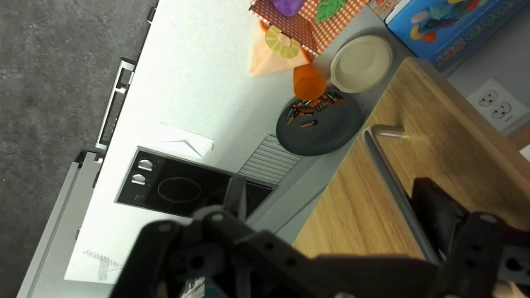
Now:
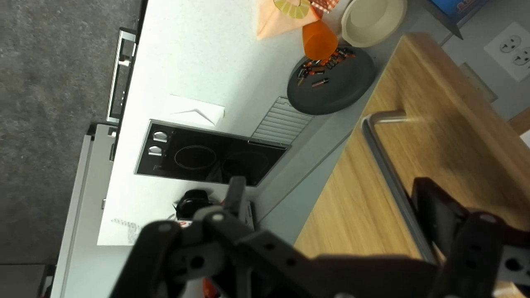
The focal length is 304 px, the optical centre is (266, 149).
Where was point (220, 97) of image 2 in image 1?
[210, 130]
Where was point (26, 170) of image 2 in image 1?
[5, 194]
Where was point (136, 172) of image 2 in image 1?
[116, 200]
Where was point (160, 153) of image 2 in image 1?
[143, 182]
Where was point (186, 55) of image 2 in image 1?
[180, 85]
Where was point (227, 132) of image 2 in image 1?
[214, 166]
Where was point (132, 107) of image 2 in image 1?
[121, 131]
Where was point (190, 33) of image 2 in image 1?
[185, 64]
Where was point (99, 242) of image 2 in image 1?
[66, 276]
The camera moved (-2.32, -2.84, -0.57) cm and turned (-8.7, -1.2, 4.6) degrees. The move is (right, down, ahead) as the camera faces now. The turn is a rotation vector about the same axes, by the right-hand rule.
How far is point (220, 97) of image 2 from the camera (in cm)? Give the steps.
Match in image 1: (210, 130)
Lens distortion: small
Corrected for the turn = (210, 130) rotated by (8.7, 1.2, -4.6) degrees = (212, 87)
Disparity in y = 87 - 97 = -10 px
Pixels from centre = 87 - 149 = -62 px
Depth = (focal length * move down - pixels from centre * move ahead) / disparity = (304 * (-2.84) - (-62) * (-0.57)) / (-10) = (-863.36 - 35.34) / (-10) = -898.7 / (-10) = 89.9 cm
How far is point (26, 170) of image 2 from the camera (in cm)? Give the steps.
Match in image 1: (5, 194)
Lens distortion: small
Corrected for the turn = (5, 194) rotated by (8.7, 1.2, -4.6) degrees = (22, 167)
Disparity in x = 22 - 26 = -4 px, too small to triangulate
Depth ≈ 247.2 cm
